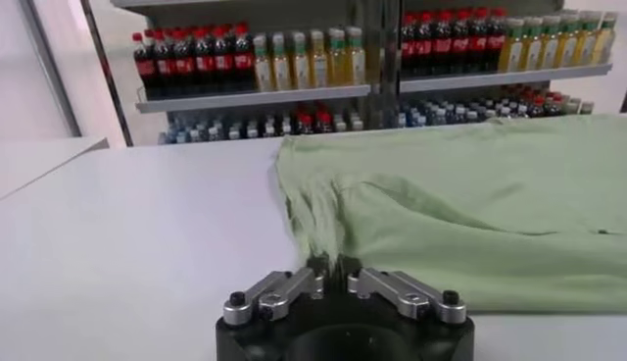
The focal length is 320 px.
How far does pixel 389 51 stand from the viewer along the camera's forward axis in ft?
3.68

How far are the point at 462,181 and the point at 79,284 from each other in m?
0.33

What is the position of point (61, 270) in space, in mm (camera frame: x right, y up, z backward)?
(-189, -66, -237)

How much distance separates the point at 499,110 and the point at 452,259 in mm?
1392

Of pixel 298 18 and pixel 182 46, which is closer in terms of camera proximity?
pixel 182 46

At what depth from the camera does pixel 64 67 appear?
1.77m

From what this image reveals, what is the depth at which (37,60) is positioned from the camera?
169.0cm

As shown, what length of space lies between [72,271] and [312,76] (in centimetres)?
112.6

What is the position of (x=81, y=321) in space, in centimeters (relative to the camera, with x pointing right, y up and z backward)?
(-14.1, -8.4, -19.2)

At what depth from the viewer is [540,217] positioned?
0.27 meters

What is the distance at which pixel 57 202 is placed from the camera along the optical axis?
0.34m

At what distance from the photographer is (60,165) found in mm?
438

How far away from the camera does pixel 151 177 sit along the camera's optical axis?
0.38m

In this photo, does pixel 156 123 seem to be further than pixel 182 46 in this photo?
Yes

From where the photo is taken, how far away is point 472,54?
1260mm

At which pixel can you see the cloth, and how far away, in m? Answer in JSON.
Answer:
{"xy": [460, 197], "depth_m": 0.299}

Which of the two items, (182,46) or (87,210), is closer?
(87,210)

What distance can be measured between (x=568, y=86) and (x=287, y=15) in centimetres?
143.3
